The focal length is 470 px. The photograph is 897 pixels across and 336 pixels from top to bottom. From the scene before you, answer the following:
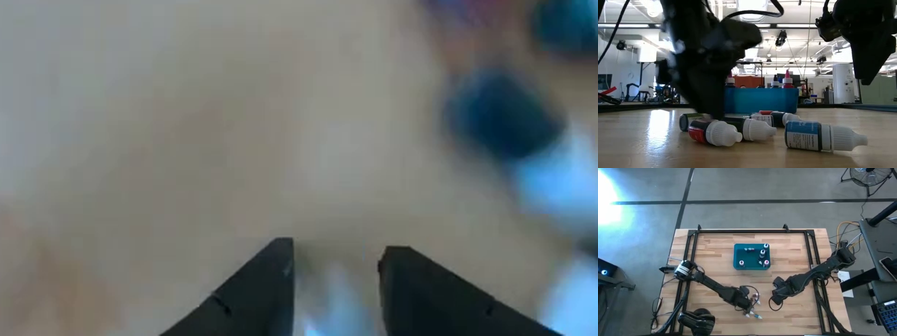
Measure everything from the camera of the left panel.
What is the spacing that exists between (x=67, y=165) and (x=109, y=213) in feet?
0.046

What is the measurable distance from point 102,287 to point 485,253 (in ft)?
0.307

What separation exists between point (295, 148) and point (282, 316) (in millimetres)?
43

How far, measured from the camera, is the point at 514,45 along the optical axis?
118mm

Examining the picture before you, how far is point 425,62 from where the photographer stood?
0.375ft

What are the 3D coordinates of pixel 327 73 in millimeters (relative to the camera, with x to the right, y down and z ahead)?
(6, -22, 111)

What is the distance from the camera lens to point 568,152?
0.116m

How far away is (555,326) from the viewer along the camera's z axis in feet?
0.378

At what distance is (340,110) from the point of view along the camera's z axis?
4.41 inches

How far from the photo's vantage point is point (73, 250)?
0.345ft

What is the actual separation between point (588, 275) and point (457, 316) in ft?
0.230

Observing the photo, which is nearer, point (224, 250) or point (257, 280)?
point (257, 280)

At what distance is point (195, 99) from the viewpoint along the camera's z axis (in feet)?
0.352

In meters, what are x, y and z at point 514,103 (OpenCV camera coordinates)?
(0.051, -0.015, 0.112)

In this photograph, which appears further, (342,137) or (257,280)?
(342,137)

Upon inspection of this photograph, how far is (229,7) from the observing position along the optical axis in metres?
0.107

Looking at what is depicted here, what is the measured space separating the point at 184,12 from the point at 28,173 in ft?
0.163

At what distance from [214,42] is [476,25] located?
63 millimetres

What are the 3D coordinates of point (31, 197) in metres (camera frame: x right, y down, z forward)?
(-0.059, 0.006, 0.103)

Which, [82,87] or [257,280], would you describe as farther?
[82,87]

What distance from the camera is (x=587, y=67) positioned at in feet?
0.399
